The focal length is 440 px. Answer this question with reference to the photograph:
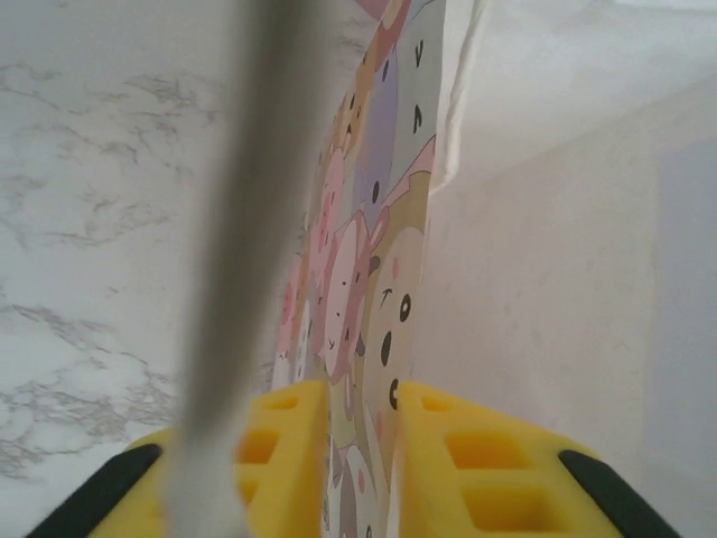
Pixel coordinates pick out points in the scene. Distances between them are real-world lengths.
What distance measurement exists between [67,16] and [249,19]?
0.128m

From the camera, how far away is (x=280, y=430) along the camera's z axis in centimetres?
7.0

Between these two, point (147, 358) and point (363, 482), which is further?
point (147, 358)

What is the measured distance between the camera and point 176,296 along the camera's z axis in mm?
321

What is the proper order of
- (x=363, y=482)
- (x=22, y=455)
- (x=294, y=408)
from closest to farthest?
(x=294, y=408)
(x=363, y=482)
(x=22, y=455)

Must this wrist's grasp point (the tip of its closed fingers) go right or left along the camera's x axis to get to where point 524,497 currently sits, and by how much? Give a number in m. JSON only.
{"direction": "right", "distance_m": 0.021}

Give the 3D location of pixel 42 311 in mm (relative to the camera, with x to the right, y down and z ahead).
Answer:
(-217, 30, 298)

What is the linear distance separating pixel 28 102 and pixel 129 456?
0.343 meters

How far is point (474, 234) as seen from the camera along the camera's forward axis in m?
0.335

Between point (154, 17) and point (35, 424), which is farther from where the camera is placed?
point (154, 17)

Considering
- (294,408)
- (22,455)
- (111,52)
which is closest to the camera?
(294,408)

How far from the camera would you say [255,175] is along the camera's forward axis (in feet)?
1.119

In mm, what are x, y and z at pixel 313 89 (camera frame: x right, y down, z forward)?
(-35, -146, 357)

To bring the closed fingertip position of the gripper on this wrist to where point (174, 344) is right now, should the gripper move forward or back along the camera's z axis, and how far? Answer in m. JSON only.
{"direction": "forward", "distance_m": 0.224}

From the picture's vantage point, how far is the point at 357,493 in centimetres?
10.8

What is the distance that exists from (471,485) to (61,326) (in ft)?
1.079

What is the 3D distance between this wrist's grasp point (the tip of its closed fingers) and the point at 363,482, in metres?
0.025

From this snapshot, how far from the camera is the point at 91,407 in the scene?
0.303 metres

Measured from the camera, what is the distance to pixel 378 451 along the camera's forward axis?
0.324 ft

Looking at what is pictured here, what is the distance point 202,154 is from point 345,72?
0.137 metres

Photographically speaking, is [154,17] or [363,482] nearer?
[363,482]

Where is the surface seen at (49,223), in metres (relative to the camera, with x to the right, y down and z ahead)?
(-0.214, -0.031, 0.302)

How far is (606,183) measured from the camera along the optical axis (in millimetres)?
308

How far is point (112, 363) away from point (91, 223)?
0.101 metres

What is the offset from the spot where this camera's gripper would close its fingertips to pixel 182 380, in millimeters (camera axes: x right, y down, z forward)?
(-129, 53, 224)

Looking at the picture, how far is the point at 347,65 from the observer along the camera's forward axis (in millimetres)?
365

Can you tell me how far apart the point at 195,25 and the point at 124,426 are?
304mm
